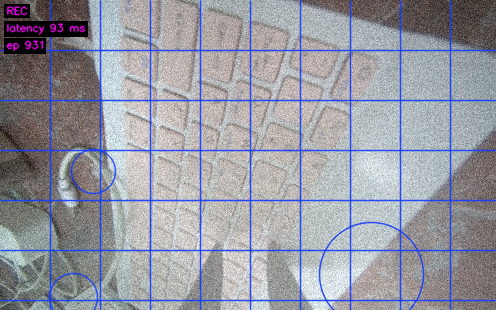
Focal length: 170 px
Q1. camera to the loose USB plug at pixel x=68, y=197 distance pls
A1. ~13.4 cm

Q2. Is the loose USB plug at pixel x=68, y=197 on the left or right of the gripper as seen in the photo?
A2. left

